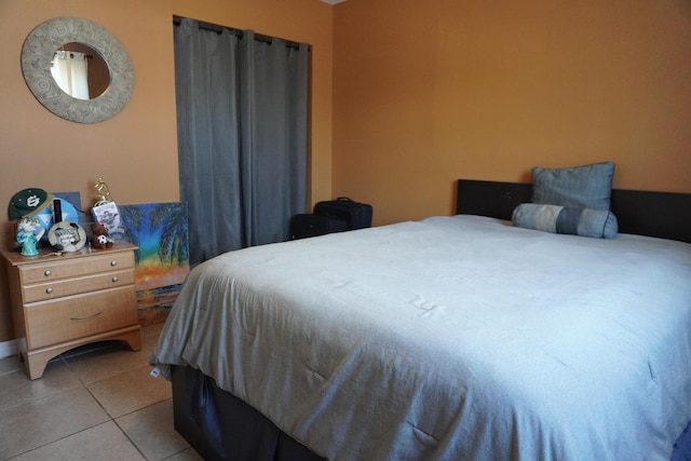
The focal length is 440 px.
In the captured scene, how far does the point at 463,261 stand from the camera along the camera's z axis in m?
1.74

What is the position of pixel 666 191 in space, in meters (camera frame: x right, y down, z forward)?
(1.71, -0.21, 2.34)

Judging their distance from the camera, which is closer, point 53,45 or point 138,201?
point 53,45

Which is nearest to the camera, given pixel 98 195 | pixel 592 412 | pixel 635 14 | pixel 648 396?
pixel 592 412

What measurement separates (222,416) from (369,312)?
800mm

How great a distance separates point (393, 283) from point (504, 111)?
2.01 meters

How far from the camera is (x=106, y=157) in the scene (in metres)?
2.81

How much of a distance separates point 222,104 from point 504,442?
3112 millimetres

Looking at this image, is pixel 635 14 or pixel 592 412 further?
pixel 635 14

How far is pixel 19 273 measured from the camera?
2.19 m

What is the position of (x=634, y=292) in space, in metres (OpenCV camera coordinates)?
(0.91, 0.19, 1.37)

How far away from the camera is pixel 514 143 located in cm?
291

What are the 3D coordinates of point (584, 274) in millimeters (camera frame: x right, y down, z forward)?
(847, 157, 1552)

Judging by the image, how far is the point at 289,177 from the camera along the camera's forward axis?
153 inches

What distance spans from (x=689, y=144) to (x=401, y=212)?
1.94 metres

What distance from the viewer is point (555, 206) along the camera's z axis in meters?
2.49

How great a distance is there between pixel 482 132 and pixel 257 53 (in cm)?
186

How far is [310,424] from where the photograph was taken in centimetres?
116

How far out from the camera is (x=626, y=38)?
2.39 meters

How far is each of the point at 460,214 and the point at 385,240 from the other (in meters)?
1.20

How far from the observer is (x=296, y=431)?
3.94ft

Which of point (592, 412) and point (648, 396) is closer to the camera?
point (592, 412)

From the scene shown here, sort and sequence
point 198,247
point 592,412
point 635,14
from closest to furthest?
1. point 592,412
2. point 635,14
3. point 198,247
